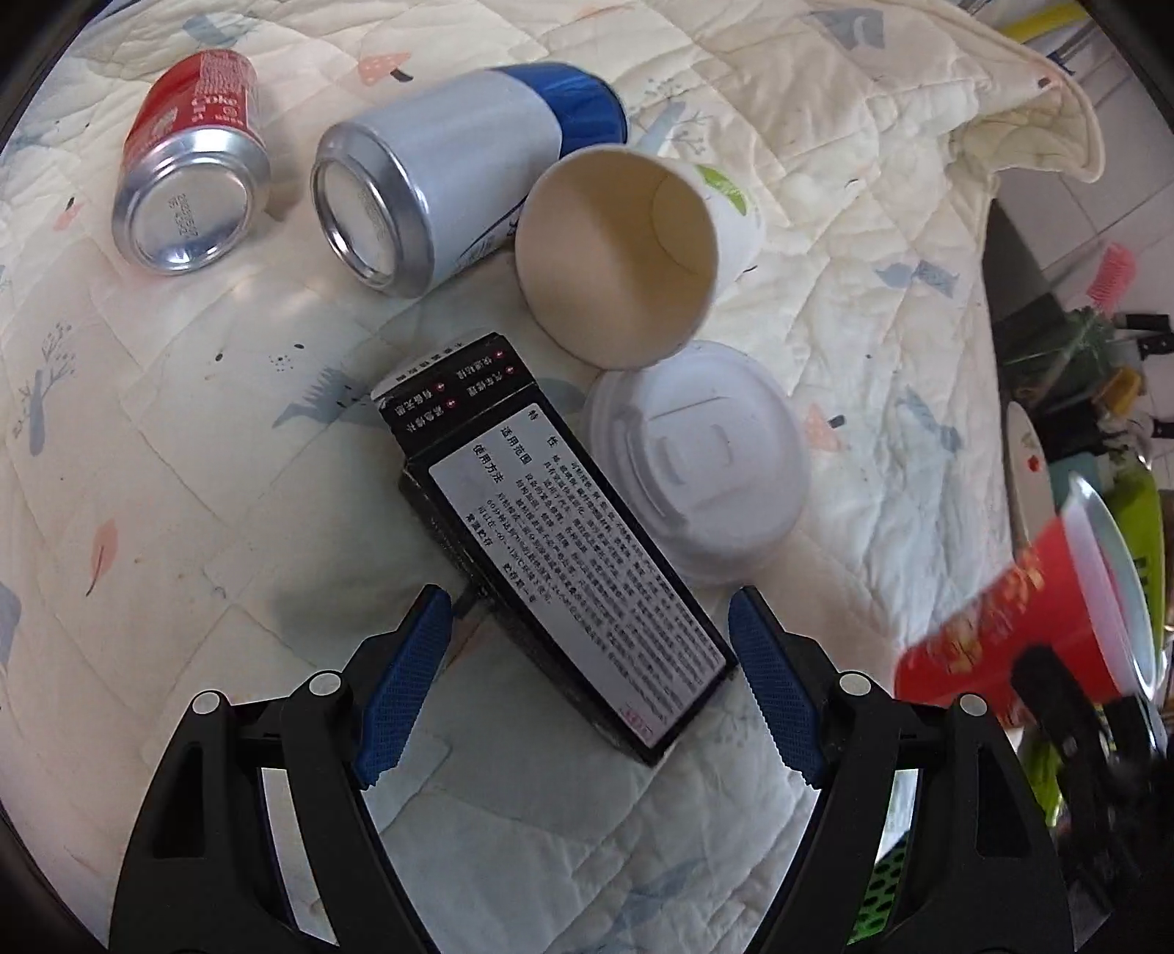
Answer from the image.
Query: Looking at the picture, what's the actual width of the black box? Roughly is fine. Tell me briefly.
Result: It's about 5 cm across.
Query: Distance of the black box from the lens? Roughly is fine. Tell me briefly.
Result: About 12 cm from the camera.
